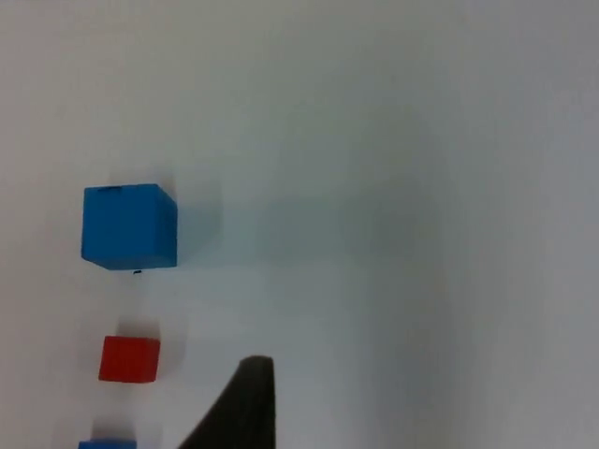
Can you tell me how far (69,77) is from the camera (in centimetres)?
46.2

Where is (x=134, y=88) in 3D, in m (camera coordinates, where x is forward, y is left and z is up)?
(0.454, 0.130, 0.121)

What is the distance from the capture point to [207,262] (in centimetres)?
41.5

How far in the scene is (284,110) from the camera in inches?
17.24

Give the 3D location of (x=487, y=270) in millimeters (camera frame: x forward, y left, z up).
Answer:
(395, -130, -21)

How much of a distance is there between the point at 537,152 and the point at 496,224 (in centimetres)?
6.1

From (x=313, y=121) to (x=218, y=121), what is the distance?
0.240 ft

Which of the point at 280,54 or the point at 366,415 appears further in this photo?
the point at 280,54

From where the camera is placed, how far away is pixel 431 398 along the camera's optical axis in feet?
1.241

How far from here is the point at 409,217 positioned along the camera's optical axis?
409mm

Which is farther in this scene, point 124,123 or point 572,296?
point 124,123

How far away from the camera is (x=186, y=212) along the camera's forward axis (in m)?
0.426

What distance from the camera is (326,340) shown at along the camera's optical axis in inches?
15.50

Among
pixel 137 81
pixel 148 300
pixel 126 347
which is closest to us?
pixel 126 347

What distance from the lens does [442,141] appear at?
1.379ft

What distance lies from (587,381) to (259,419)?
0.348 metres

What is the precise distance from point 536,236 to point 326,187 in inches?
5.92

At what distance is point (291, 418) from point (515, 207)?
0.213 meters

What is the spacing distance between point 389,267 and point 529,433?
0.137 meters

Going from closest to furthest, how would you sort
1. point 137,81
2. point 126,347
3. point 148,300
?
point 126,347 → point 148,300 → point 137,81

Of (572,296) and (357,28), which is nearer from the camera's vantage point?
(572,296)

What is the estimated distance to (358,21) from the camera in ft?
1.478

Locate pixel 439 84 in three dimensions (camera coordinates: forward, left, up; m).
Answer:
(0.431, -0.106, 0.118)
